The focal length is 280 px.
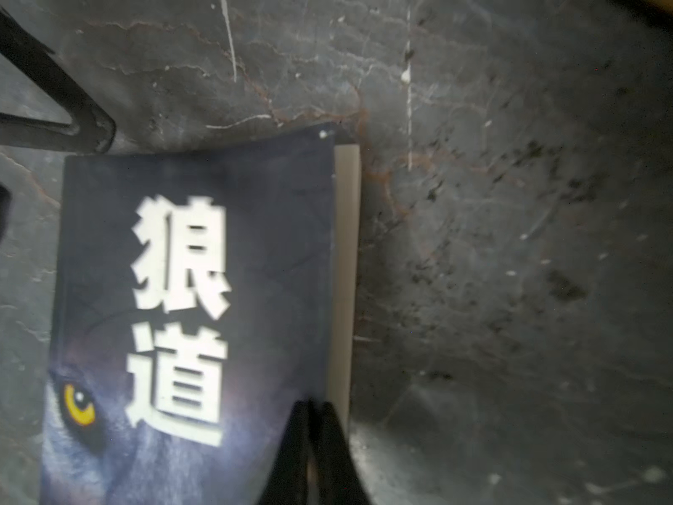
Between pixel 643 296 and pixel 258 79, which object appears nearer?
pixel 643 296

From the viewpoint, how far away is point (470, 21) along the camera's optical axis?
0.373ft

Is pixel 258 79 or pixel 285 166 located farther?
pixel 258 79

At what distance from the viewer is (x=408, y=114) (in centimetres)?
11.7

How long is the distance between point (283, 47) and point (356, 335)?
0.122 meters

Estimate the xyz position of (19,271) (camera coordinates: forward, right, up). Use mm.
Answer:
(146, -178, -10)

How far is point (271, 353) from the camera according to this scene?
102 millimetres

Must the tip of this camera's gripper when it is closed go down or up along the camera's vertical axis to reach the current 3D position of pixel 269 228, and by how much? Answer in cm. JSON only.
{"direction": "up", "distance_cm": 5.9}

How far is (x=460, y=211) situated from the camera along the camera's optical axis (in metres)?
0.113

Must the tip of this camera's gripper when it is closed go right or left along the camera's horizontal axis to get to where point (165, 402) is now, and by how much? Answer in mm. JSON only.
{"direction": "left", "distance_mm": 64}

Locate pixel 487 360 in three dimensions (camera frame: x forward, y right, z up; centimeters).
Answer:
(11.1, 5.6, -3.8)

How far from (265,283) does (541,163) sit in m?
0.110

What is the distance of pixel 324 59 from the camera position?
0.400 ft

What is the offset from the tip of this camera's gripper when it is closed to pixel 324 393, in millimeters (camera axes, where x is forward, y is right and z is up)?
(2, 2, 6)

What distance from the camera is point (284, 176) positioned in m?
0.105

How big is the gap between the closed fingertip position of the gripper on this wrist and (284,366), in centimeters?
1.9

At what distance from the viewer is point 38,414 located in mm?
140

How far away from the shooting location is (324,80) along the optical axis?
0.122 m

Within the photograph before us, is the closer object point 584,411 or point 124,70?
point 584,411

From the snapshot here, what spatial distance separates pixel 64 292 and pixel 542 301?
204 millimetres

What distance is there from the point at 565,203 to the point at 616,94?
38 millimetres

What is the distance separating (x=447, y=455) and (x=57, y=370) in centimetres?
17.4

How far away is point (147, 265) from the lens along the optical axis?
115 mm

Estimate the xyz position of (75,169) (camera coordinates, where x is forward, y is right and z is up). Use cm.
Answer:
(12.4, -12.3, 3.6)

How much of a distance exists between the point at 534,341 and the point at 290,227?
9.8 centimetres
